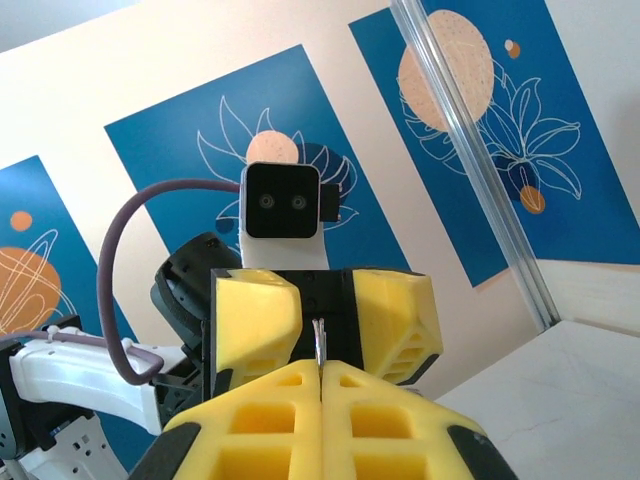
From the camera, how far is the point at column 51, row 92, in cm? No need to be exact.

about 71 centimeters

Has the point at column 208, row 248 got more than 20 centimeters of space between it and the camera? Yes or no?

yes

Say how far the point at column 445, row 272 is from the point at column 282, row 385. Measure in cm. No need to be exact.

about 81 centimeters

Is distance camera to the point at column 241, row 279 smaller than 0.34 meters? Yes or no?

yes

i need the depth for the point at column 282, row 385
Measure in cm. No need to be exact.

about 8 centimeters

